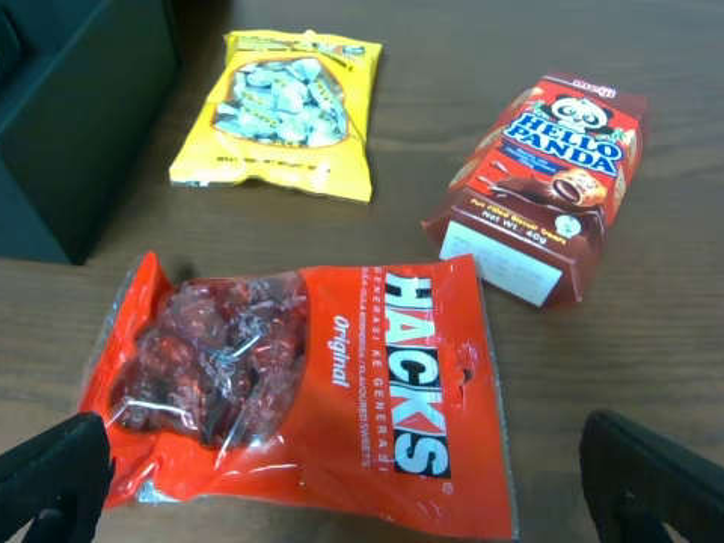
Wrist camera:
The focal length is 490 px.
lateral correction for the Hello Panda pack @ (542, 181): right
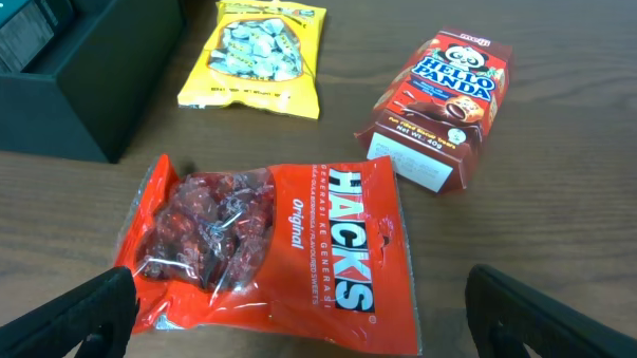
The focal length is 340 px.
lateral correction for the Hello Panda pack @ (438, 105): right
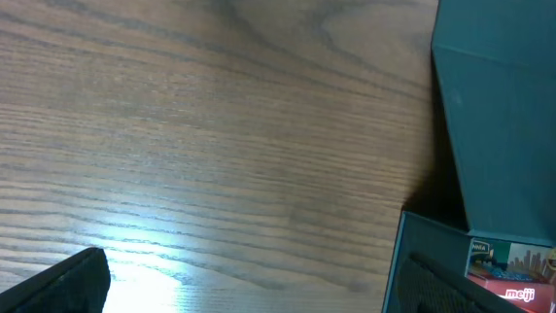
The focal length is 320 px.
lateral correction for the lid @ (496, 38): right
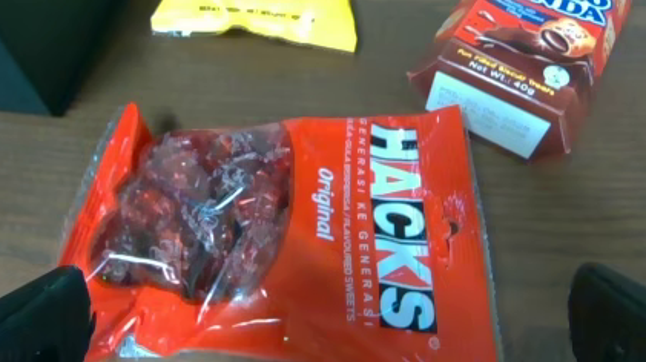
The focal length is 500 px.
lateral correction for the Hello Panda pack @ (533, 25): right
